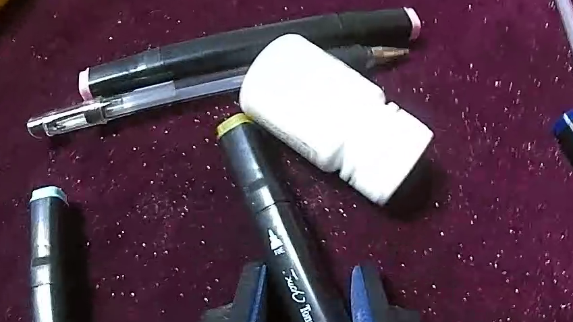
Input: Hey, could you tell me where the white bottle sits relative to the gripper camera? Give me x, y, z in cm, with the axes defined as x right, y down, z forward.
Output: (0.1, -2.3, 12.8)
